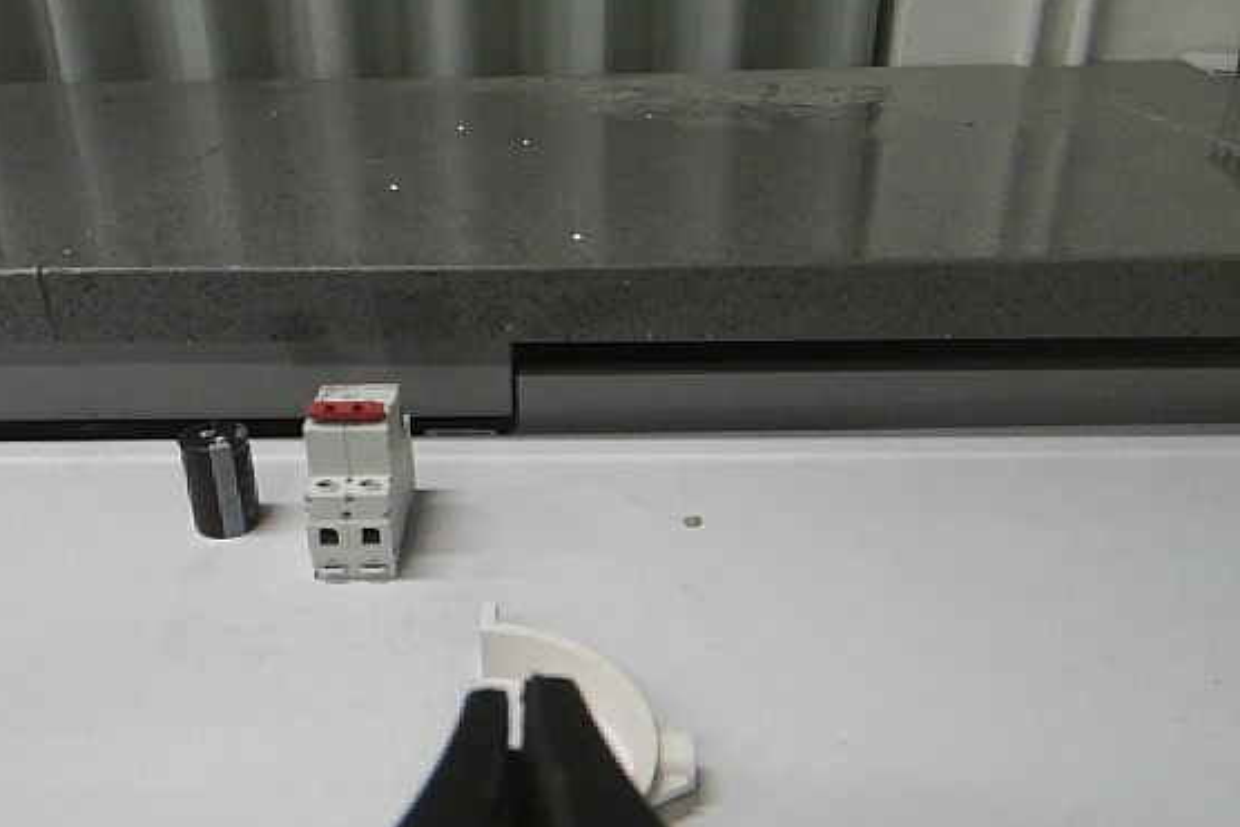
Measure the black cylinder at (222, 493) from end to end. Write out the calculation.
Actual size ≈ 5.2 cm
Edges: (210, 421), (230, 535)
Size in pixels = √((230 − 210)² + (535 − 421)²) = 116 px
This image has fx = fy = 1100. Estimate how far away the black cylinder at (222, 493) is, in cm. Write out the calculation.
Distance from the camera = focal length × actual size ÷ size in pixels = 1100 × 5.2 ÷ 116 = 49.3 cm
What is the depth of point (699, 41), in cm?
104.6
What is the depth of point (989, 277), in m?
0.520
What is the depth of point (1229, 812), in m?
0.341
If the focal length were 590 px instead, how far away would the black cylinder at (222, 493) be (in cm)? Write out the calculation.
Distance from the camera = focal length × actual size ÷ size in pixels = 590 × 5.2 ÷ 116 = 26.4 cm
